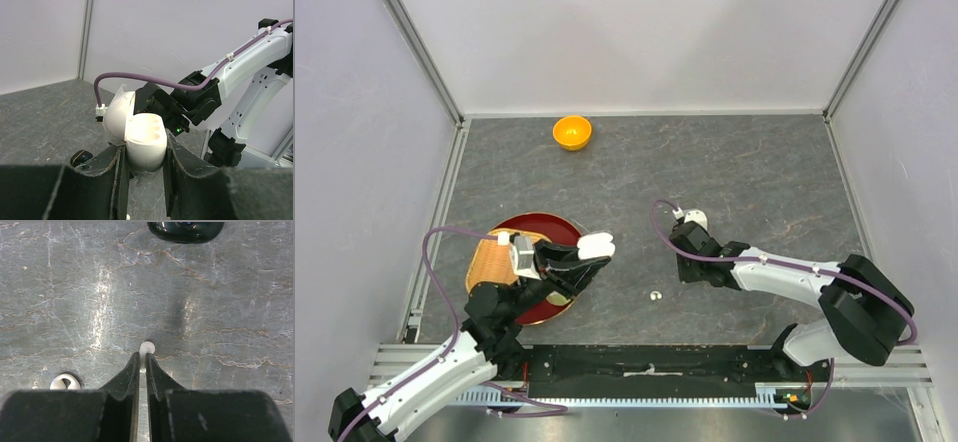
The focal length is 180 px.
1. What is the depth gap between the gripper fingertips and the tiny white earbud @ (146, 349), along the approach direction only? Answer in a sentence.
To be level with the tiny white earbud @ (146, 349), the gripper must still advance 0.010 metres.
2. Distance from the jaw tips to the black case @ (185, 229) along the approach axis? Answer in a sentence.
Along the tool axis, the black case @ (185, 229) sits beyond the tool tip by 0.047 metres.
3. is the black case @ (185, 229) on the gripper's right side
yep
